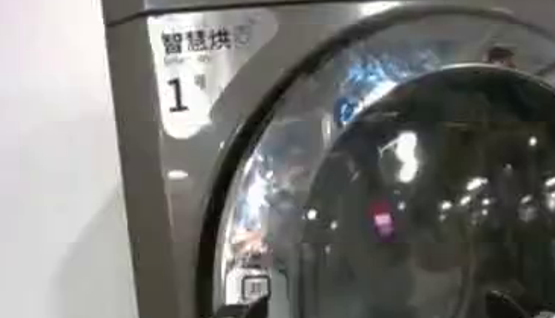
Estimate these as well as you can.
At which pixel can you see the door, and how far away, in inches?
(481, 236), 22.3 in

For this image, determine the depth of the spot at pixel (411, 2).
~22.2 in

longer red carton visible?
nope

